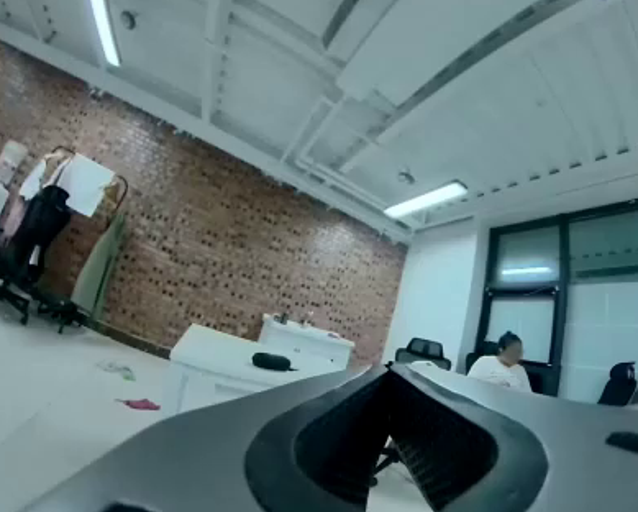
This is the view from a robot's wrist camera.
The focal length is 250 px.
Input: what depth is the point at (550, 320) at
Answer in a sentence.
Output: Looking through the camera, the point at (550, 320) is about 1.73 meters away.
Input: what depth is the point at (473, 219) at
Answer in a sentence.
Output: Looking through the camera, the point at (473, 219) is about 2.75 meters away.
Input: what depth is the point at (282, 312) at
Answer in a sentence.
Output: Looking through the camera, the point at (282, 312) is about 3.04 meters away.
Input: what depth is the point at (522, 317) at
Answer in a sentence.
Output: Looking through the camera, the point at (522, 317) is about 2.03 meters away.
